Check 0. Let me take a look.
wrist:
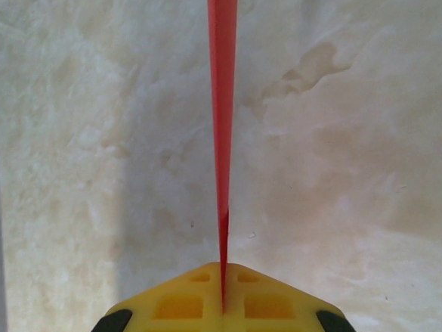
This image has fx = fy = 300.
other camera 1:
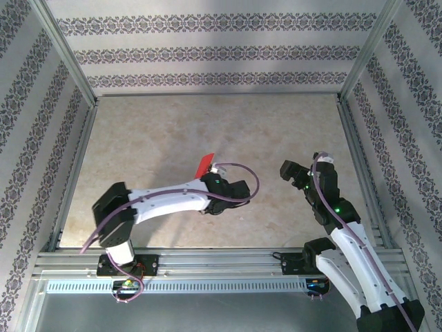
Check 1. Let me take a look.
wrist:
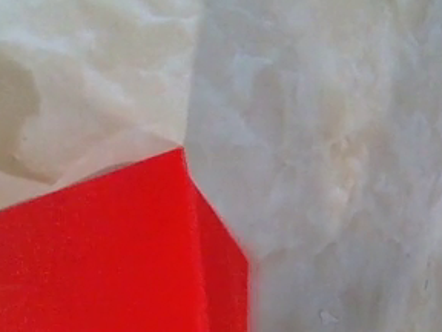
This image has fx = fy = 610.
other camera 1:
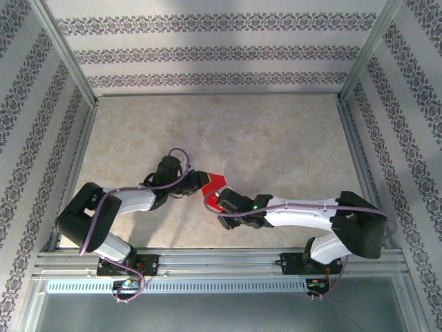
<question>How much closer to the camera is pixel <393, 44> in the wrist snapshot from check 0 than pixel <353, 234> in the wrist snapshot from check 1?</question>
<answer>74mm</answer>
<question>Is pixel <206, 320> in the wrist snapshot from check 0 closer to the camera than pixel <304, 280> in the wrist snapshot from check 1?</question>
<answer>Yes</answer>
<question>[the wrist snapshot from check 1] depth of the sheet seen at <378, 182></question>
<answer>Approx. 274mm</answer>
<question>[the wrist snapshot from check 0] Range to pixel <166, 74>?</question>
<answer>Approx. 285mm</answer>
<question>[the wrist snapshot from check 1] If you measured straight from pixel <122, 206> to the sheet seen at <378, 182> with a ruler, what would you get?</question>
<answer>Approx. 154mm</answer>
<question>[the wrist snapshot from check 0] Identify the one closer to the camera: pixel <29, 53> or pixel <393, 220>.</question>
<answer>Pixel <393, 220></answer>
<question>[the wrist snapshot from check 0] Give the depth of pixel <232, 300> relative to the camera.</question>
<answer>Approx. 69mm</answer>
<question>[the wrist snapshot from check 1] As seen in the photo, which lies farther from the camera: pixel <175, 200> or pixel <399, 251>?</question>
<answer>Pixel <399, 251></answer>
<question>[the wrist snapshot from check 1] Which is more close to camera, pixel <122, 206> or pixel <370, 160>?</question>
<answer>Pixel <122, 206></answer>
